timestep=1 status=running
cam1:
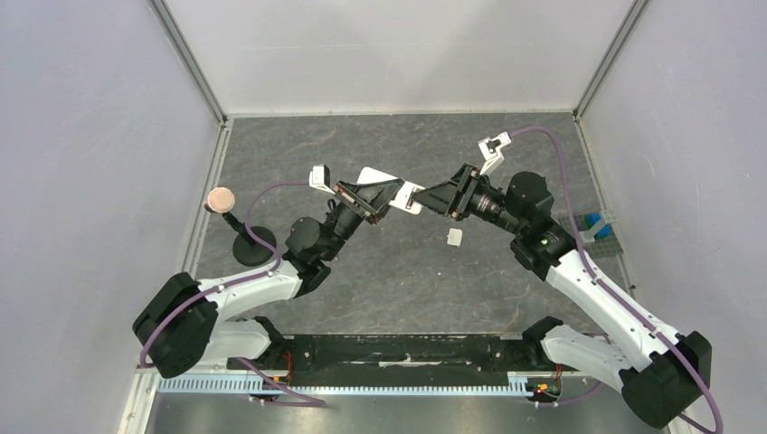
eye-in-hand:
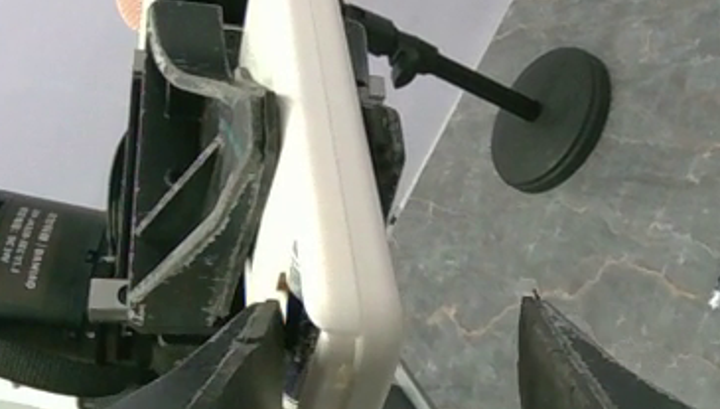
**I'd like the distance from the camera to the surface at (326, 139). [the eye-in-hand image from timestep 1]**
155 millimetres

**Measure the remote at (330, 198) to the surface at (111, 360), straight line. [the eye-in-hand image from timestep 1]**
214 millimetres

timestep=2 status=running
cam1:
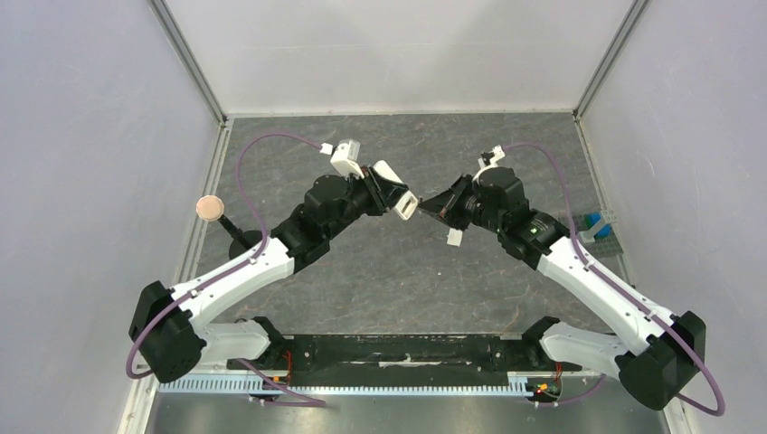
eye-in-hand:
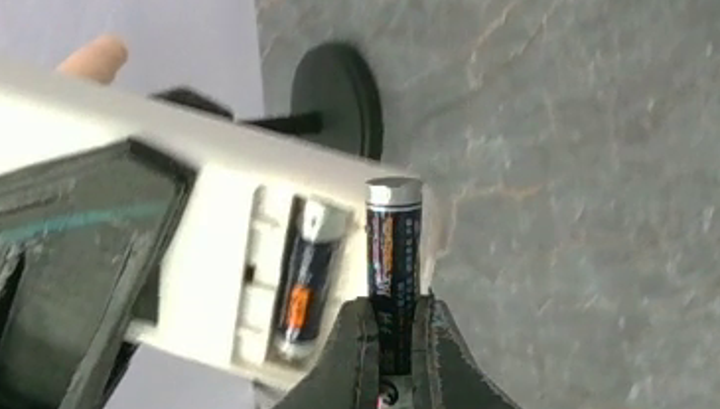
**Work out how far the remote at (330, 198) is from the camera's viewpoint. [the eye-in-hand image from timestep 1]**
144 millimetres

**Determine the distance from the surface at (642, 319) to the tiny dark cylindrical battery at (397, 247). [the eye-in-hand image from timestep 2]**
311 millimetres

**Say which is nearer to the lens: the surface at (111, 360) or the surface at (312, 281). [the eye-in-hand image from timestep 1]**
the surface at (312, 281)

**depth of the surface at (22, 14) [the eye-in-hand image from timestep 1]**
709 millimetres

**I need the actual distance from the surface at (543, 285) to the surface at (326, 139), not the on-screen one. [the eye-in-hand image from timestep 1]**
461 millimetres

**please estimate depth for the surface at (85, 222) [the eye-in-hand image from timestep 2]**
160 millimetres

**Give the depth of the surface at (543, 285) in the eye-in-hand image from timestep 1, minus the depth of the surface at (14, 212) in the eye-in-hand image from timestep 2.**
428 millimetres

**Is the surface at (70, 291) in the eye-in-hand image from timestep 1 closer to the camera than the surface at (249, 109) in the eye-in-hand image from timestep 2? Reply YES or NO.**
YES

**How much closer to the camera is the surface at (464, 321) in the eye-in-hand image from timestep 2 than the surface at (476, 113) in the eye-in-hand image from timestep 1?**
203 millimetres

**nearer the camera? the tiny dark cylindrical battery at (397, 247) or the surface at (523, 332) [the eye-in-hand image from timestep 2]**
the tiny dark cylindrical battery at (397, 247)

